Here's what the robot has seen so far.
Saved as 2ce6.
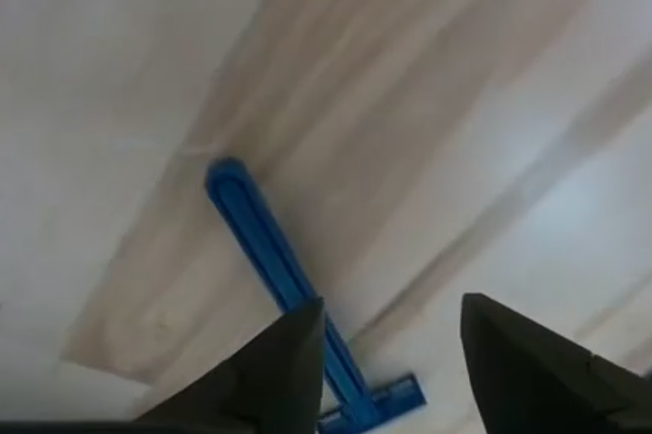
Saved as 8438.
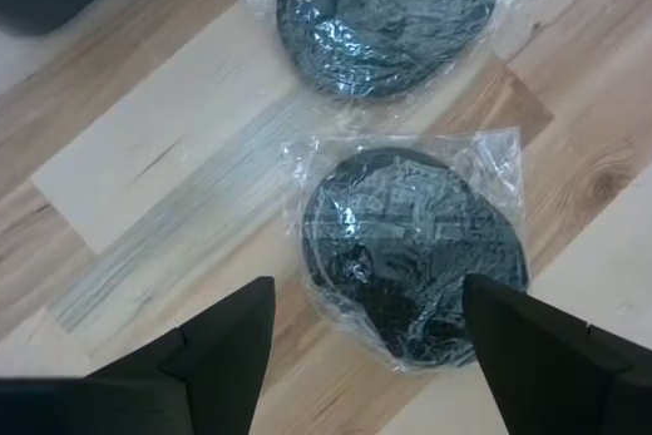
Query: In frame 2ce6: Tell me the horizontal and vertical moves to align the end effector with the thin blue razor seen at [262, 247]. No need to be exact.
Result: Move 3 cm left and 0 cm up.
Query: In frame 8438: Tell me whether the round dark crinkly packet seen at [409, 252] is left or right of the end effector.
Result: Hmm, right.
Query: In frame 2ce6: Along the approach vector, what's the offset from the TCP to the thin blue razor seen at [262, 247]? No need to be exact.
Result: Estimated 2 cm.
